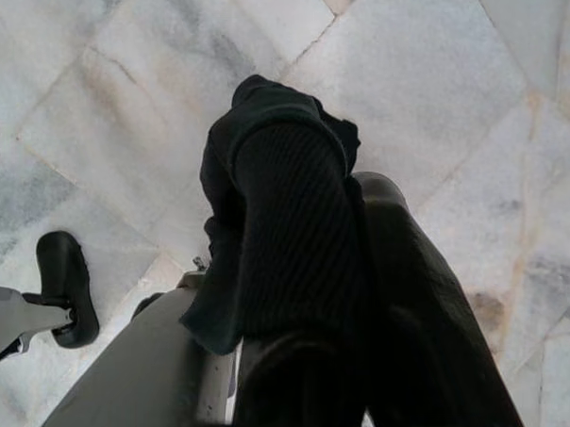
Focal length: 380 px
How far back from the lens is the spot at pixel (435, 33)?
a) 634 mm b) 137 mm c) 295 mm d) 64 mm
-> a
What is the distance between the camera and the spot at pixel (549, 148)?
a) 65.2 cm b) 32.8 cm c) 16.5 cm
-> a
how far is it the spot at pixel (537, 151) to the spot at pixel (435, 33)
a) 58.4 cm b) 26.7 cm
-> b
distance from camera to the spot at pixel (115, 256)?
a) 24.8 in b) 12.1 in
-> a
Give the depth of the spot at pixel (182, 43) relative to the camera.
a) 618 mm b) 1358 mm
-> a
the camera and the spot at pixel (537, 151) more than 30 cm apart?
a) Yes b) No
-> a
